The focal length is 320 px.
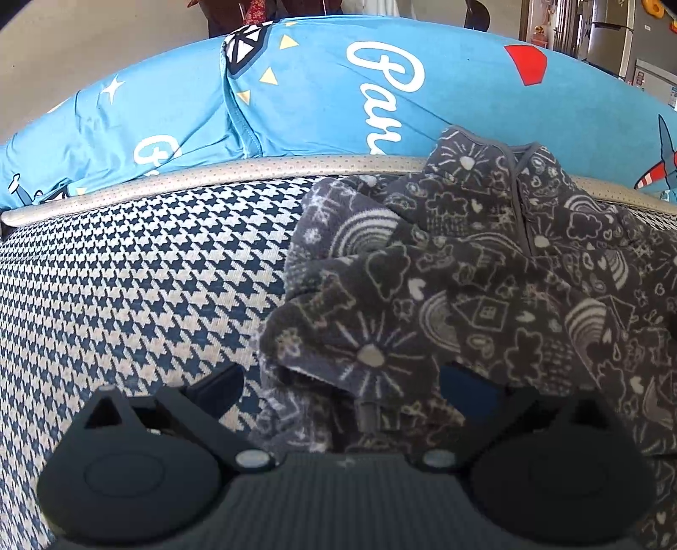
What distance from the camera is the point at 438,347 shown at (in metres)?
0.180

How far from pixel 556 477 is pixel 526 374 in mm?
131

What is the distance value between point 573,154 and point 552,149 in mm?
37

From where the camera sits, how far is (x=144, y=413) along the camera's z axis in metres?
0.076

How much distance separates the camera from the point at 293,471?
0.056 m

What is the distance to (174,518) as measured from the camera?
3.9 centimetres

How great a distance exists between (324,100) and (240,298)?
0.749 ft

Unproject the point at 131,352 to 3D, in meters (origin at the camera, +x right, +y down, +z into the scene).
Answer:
(-0.165, 0.047, 0.199)

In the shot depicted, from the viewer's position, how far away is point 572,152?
11.58 inches

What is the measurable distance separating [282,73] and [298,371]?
0.307 m

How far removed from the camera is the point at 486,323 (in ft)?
0.605

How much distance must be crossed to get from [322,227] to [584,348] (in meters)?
0.199

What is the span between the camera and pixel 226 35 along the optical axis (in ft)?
0.858

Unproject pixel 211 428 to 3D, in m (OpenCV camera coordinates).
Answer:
(-0.034, 0.034, 0.069)

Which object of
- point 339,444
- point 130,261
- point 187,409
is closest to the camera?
point 187,409

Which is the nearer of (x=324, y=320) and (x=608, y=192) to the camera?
(x=324, y=320)

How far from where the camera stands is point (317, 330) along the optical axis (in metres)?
0.164

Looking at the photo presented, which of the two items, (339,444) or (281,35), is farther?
(281,35)

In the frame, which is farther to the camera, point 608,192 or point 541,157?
point 608,192

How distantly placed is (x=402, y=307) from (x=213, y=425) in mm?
137

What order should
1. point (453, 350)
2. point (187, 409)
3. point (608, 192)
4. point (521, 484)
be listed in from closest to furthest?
point (521, 484), point (187, 409), point (453, 350), point (608, 192)

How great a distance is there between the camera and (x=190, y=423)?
70 millimetres

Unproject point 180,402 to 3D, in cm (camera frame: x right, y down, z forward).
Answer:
(-4.8, 3.2, 7.9)
